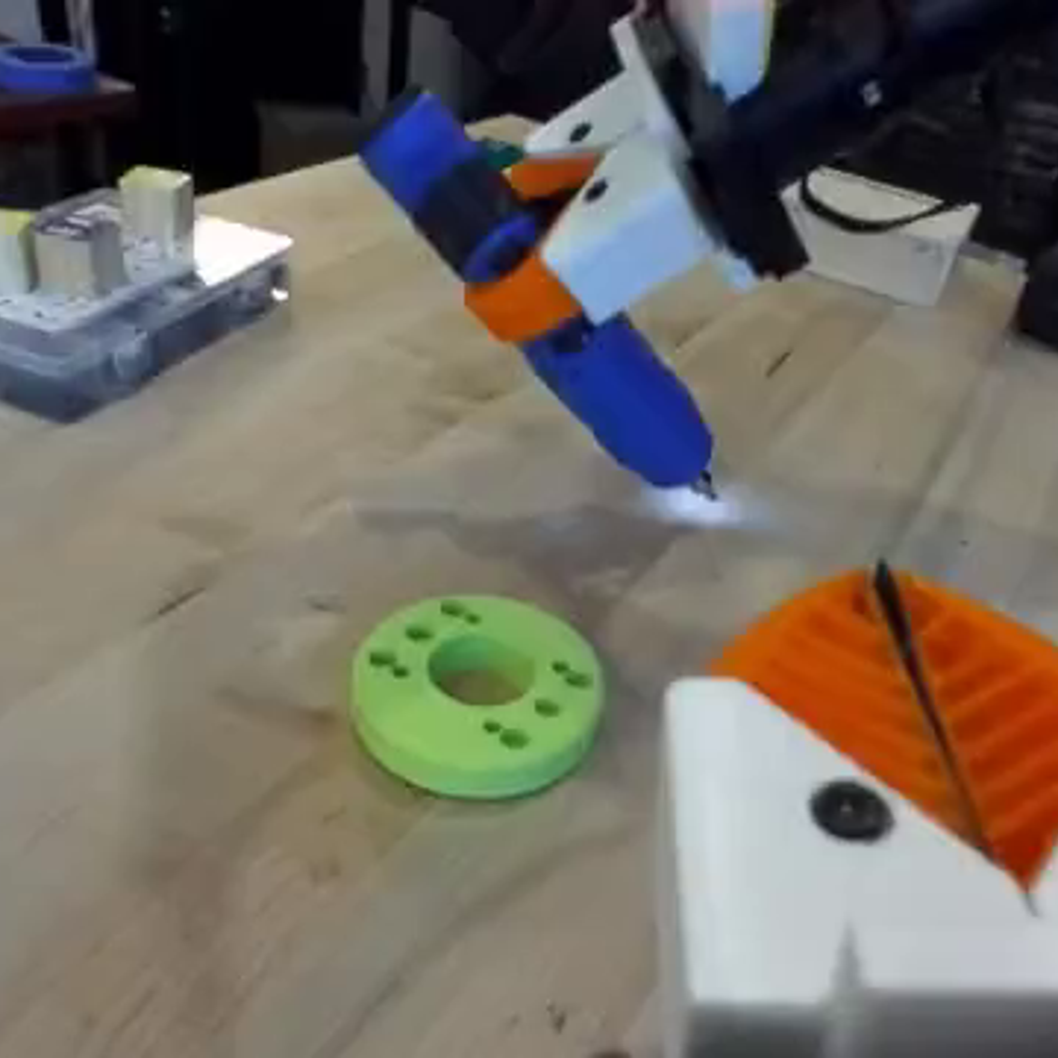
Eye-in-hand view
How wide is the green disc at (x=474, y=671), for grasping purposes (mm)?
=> 83 mm.
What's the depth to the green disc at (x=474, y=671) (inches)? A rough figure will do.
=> 15 in.
